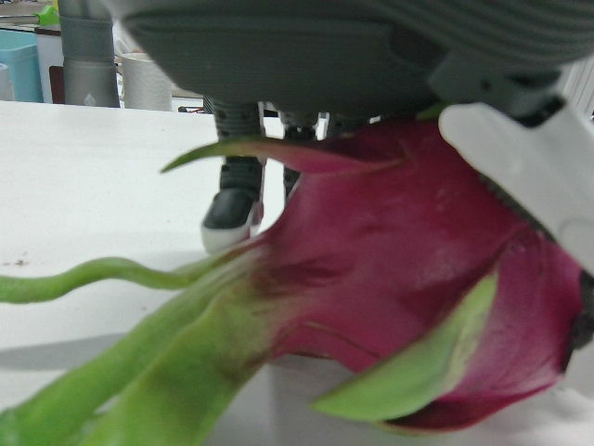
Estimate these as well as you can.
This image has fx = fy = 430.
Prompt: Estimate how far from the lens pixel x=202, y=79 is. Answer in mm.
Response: 106 millimetres.

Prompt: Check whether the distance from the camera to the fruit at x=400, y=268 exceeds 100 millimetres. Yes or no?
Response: Yes.

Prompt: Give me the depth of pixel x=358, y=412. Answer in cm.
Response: 10 centimetres.

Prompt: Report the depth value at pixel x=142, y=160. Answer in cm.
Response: 34 centimetres.

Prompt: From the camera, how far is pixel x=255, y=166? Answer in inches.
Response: 7 inches.

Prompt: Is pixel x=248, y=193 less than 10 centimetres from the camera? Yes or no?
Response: No.

